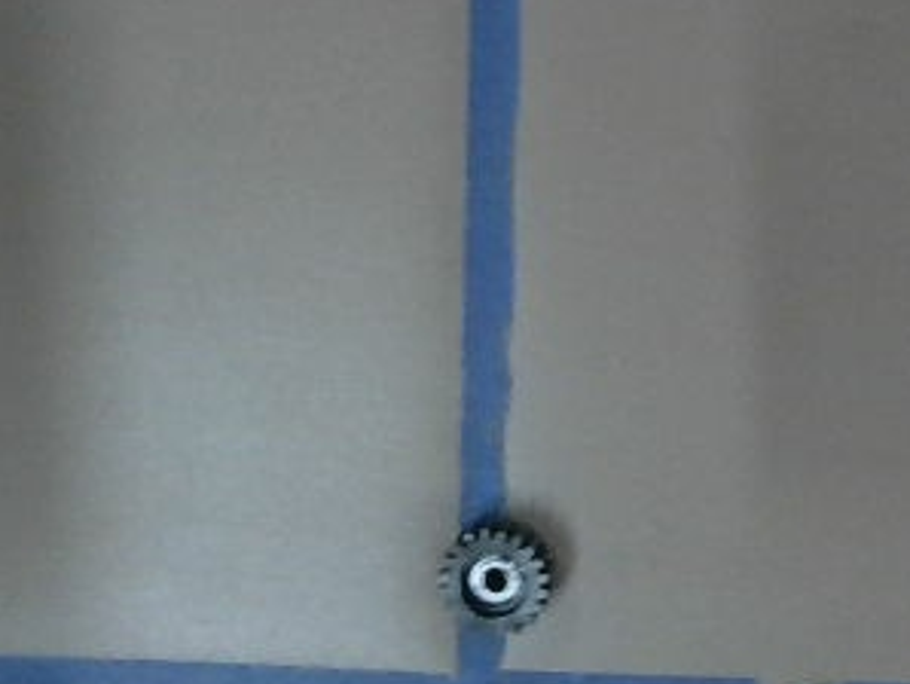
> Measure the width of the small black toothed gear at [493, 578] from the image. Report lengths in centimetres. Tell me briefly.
Edge to edge, the small black toothed gear at [493, 578] spans 2.2 cm.
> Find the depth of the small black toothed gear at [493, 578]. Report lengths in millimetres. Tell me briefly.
In camera coordinates, the small black toothed gear at [493, 578] has a depth of 277 mm.
